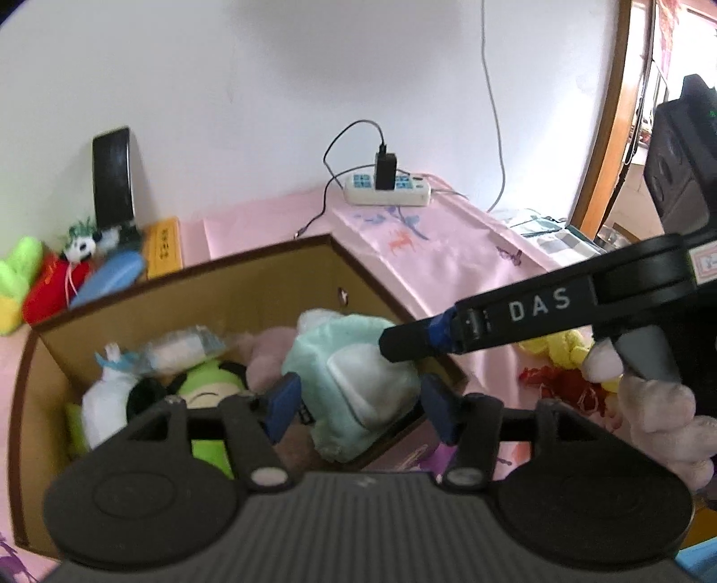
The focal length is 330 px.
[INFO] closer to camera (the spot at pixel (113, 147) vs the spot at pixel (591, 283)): the spot at pixel (591, 283)
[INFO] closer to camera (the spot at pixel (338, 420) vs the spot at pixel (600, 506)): the spot at pixel (600, 506)
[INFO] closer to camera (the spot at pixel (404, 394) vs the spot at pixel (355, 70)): the spot at pixel (404, 394)
